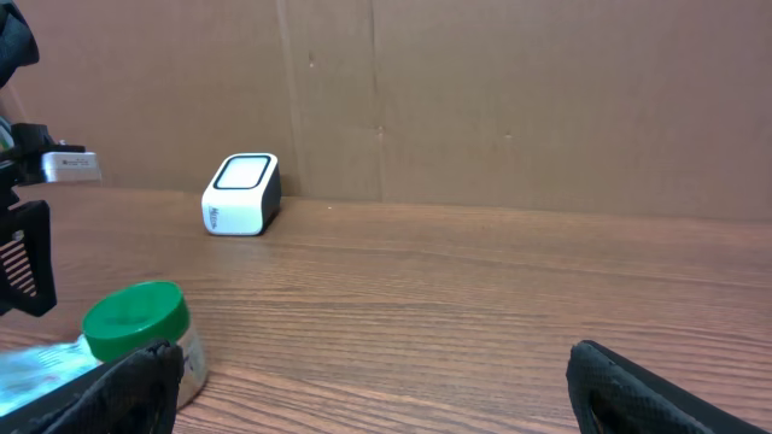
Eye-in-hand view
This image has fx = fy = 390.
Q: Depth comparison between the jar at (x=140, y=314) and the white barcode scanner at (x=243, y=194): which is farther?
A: Between the jar at (x=140, y=314) and the white barcode scanner at (x=243, y=194), the object deeper in the scene is the white barcode scanner.
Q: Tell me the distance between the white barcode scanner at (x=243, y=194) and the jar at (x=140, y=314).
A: As the crow flies, the white barcode scanner at (x=243, y=194) to the jar at (x=140, y=314) is 290 mm.
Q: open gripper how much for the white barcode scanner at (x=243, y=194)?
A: The width across the white barcode scanner at (x=243, y=194) works out to 109 mm.
